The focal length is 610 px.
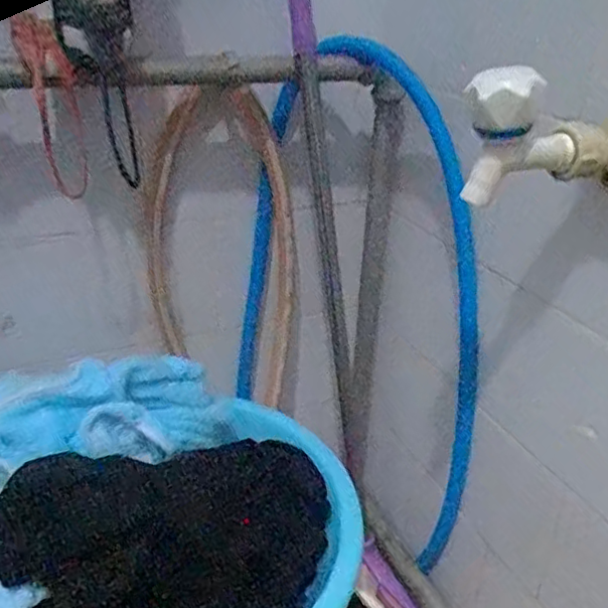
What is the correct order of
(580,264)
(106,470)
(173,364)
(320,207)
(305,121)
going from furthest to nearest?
(320,207)
(305,121)
(173,364)
(580,264)
(106,470)

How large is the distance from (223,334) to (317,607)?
1.329 ft

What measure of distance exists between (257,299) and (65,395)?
298 mm

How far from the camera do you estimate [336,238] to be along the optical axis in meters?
0.72

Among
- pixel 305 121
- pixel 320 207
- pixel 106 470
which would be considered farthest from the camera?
pixel 320 207

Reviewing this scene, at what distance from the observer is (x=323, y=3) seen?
578mm

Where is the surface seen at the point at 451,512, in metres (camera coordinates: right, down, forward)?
(0.173, 0.245, 0.716)

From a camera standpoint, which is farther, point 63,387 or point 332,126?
point 332,126

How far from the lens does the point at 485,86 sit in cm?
36.1

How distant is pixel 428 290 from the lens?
2.412 ft

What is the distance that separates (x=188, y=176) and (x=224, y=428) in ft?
0.92

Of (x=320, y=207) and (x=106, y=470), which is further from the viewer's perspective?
(x=320, y=207)

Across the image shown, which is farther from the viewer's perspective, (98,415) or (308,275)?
(308,275)

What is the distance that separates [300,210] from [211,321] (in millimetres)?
206

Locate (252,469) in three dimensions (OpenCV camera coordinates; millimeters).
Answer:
(-46, 147, 541)

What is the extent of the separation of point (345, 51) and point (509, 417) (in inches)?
15.62

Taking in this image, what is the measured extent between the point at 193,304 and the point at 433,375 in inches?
12.24

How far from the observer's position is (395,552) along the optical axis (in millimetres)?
789

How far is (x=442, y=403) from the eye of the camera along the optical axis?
74.4 centimetres

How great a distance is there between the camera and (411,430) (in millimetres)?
771

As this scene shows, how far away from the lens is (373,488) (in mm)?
809

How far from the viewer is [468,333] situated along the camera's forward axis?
62.5 cm

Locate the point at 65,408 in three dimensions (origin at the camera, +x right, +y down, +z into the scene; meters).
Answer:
(-0.200, 0.087, 0.513)
